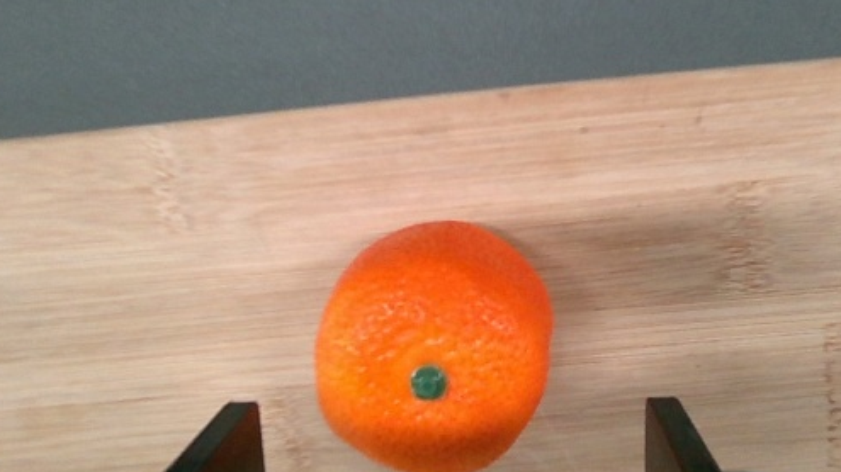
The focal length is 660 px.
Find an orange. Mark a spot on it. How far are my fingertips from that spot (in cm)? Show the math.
Where the fingertips would meet: at (456, 442), depth ≈ 16.4 cm
Orange: at (437, 314), depth ≈ 16.5 cm
Ahead = object depth - fingertip depth = 16.5 - 16.4 = 0.1 cm
Right of the fingertips ≈ -0.5 cm
Down from the fingertips ≈ -3.2 cm
Distance = √(ahead² + right² + down²) = √(0.1² + (-0.5)² + (-3.2)²) = 3.2 cm
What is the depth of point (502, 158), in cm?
20.6
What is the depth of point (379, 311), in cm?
16.6
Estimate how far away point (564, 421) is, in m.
0.220
